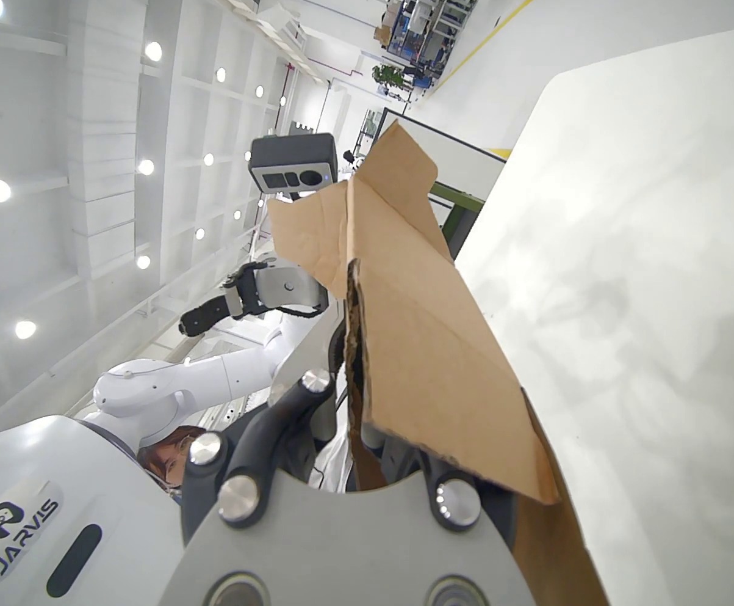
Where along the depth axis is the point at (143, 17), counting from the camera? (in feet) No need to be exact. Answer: 10 feet
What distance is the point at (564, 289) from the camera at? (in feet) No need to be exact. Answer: 1 foot
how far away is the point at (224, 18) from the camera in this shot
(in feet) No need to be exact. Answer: 13 feet
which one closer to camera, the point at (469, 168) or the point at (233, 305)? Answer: the point at (233, 305)
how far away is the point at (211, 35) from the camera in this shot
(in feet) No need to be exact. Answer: 13 feet
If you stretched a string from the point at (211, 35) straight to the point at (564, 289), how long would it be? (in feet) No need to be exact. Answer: 20 feet
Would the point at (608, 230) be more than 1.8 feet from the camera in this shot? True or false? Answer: false
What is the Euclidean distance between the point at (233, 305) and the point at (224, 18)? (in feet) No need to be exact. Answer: 20 feet
